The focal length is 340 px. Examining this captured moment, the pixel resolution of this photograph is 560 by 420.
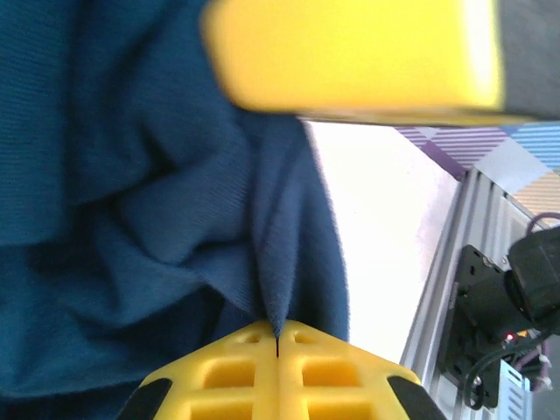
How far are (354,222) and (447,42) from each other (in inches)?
14.76

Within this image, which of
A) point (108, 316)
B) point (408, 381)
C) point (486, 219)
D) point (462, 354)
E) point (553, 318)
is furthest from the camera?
point (486, 219)

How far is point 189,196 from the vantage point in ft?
0.223

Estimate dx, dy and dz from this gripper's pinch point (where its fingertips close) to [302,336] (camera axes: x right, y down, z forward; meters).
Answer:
(0.006, -0.005, -0.011)

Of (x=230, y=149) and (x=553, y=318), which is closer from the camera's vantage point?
(x=230, y=149)

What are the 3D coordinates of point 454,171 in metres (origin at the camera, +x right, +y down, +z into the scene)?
(0.336, -0.075, 0.639)

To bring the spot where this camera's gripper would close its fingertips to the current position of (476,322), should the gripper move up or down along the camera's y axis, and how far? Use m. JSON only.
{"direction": "down", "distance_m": 0.088}

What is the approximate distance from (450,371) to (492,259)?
21.3 cm

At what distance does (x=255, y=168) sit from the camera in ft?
0.222

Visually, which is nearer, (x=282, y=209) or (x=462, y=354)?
(x=282, y=209)

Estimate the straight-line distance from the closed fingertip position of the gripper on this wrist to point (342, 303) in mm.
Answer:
21

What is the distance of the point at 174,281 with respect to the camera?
81 mm

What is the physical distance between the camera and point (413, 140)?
25.40 inches

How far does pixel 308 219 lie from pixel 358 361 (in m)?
0.031

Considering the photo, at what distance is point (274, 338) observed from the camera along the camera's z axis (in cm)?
8.0

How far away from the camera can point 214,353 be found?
72mm

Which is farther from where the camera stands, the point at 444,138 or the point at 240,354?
the point at 444,138

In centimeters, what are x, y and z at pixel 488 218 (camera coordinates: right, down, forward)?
(33.9, 1.1, 54.0)

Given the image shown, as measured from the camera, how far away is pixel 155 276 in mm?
79

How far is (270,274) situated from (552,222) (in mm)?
711

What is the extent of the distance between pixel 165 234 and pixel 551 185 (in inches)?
27.54

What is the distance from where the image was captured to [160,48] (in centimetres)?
5.4

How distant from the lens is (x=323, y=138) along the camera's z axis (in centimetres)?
47.3

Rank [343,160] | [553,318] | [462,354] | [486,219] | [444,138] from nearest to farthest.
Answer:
[553,318] → [462,354] → [343,160] → [486,219] → [444,138]

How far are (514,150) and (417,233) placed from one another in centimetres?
28.0

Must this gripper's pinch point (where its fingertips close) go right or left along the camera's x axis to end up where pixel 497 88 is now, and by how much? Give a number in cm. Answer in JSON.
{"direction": "right", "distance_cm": 2.8}

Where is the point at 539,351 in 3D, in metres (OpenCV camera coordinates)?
(0.320, 0.170, 0.412)
